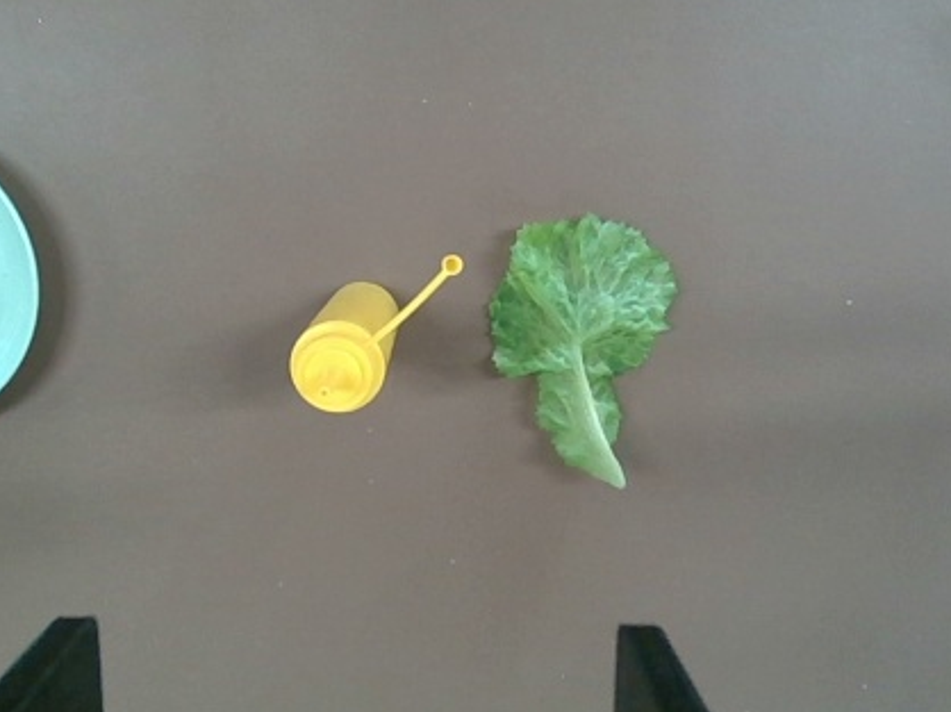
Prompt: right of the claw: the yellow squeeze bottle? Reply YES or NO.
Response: NO

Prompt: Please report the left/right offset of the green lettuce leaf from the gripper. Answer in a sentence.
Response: The horizontal offset in the image from the tool tip to the green lettuce leaf is 115 millimeters right.

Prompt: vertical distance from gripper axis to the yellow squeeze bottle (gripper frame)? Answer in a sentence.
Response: For the arm to point straight at the yellow squeeze bottle, its up/down shift in the gripper's own frame is 17 millimeters up.

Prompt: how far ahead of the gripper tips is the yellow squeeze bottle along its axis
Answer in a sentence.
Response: The yellow squeeze bottle lies ahead of the gripper tips, along the gripper axis, by 268 millimeters.

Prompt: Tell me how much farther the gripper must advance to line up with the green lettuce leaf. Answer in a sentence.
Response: Counting only the direction the gripper points, the green lettuce leaf is ahead of the jaw tips by 396 millimeters.

